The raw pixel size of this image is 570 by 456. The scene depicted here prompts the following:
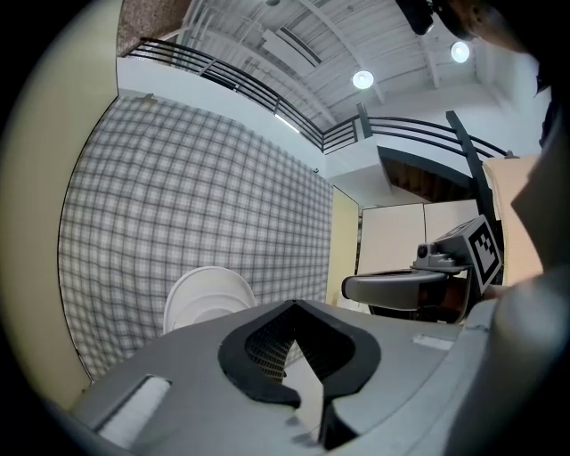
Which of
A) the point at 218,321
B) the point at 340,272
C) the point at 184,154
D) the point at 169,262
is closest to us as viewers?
the point at 218,321

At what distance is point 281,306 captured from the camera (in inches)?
3.66

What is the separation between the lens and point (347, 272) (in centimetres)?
151.3

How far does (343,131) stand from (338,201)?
2.228 m

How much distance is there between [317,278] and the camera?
1.147m

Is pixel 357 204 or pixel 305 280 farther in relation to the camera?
pixel 357 204

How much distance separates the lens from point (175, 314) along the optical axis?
29.9 cm

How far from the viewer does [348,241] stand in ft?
5.068

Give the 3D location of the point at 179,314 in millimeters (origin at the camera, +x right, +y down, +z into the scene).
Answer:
(-336, 269, 309)

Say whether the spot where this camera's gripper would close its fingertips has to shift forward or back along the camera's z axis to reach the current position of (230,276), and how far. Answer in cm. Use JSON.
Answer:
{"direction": "forward", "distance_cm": 36.9}

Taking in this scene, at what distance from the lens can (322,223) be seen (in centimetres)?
122.4

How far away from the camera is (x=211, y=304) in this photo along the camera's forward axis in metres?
0.381

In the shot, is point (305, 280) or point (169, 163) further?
point (305, 280)

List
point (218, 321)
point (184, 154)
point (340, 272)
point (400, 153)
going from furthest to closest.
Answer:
point (400, 153) > point (340, 272) > point (184, 154) > point (218, 321)

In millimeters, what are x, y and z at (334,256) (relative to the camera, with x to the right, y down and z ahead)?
(485, 283, 1328)

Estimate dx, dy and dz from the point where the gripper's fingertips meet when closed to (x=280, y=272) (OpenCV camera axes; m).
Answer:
(-0.050, 0.240, 0.771)

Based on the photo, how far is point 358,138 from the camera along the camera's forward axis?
2182 millimetres

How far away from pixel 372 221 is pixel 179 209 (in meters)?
2.109

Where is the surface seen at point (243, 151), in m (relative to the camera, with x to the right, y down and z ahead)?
(-0.262, -0.462, 0.723)

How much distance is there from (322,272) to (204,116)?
1.486 metres

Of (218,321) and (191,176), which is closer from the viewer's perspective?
(218,321)

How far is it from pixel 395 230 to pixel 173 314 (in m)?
2.137

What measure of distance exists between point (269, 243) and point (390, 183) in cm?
306.8

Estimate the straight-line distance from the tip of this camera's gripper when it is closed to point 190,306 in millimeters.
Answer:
438

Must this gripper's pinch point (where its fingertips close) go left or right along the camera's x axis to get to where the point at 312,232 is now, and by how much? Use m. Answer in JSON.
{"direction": "right", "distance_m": 0.200}

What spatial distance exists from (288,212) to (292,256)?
322mm

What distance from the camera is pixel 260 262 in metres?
0.780
